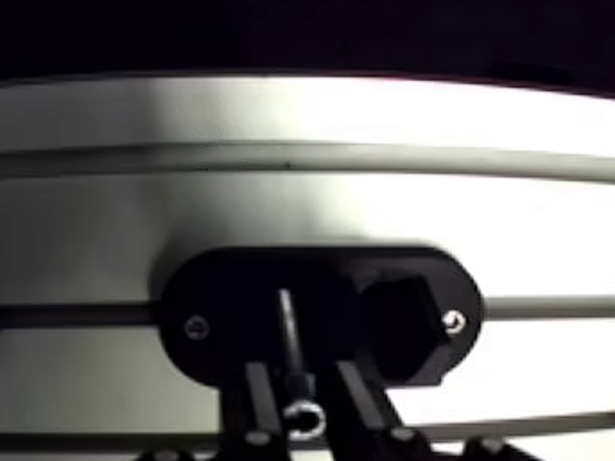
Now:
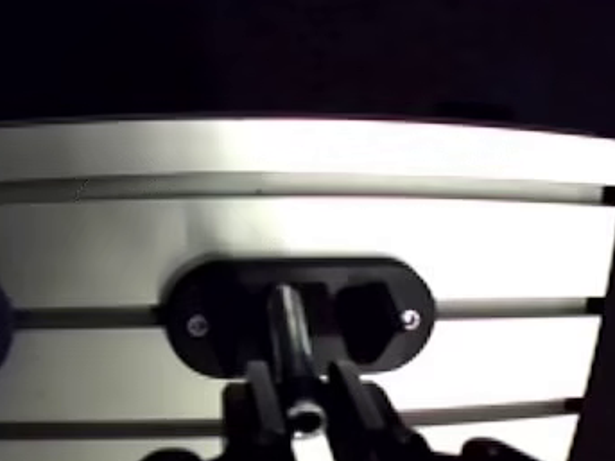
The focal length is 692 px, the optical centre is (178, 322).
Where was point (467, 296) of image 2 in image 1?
[521, 293]
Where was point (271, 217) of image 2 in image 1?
[292, 197]
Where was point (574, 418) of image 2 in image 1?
out of view
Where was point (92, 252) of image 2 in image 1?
[80, 238]
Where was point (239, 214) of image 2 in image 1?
[251, 193]
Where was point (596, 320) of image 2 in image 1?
out of view
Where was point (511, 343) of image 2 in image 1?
[573, 347]
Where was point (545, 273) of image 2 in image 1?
out of view
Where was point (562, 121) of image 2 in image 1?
[600, 88]
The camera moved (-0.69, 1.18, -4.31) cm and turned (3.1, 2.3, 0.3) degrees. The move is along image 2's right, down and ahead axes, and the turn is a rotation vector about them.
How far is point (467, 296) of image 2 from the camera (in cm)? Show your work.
Match in image 1: (521, 293)
Lens distortion: too large to triangulate
Depth ≈ 26.2 cm
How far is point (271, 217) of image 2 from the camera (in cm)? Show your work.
Match in image 1: (292, 197)
Lens distortion: small
With the camera's turn undone = (292, 197) rotated by (-3.1, -2.3, -0.3) degrees = (262, 235)
Parallax in y = 235 − 217 = 18 px
Pixels from centre = 235 − 322 = -87 px
Depth = (focal length × move down − pixels from centre × move ahead) ÷ parallax = (692 × 1.18 − (-87) × (-4.31)) ÷ 18 = (816.56 − 374.97) ÷ 18 = 441.59 ÷ 18 = 24.5 cm
